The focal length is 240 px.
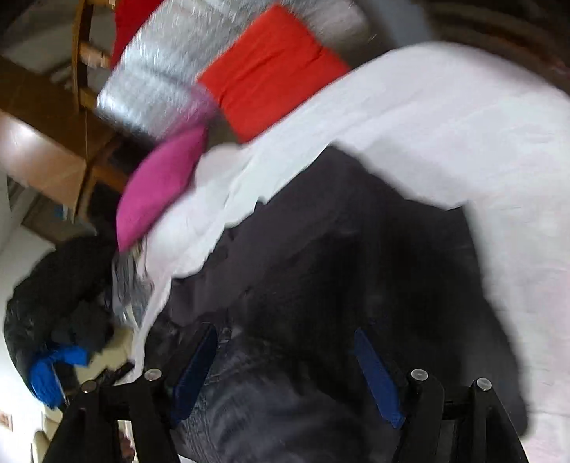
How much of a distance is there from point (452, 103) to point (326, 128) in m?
0.194

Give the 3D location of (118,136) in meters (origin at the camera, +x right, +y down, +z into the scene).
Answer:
(-0.722, -0.447, 0.814)

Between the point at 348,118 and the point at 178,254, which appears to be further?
the point at 178,254

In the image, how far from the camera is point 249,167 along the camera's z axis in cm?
46.8

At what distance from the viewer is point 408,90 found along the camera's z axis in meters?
0.270

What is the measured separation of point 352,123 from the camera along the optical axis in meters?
0.311

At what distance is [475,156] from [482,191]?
0.043m

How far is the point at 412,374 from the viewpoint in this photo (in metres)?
0.062

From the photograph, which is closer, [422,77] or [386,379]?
[386,379]

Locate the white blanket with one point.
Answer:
[475,142]

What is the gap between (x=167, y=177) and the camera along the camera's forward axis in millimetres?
533

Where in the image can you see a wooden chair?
[87,52]

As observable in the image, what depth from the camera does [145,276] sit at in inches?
27.64

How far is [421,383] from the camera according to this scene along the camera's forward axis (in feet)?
0.186

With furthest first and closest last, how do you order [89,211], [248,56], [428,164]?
[89,211] → [248,56] → [428,164]

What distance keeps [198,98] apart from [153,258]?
0.597 metres

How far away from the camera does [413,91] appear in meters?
0.263

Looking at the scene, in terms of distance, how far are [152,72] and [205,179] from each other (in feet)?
1.829

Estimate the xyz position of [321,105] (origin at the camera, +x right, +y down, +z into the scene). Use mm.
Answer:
(66, -234, 397)
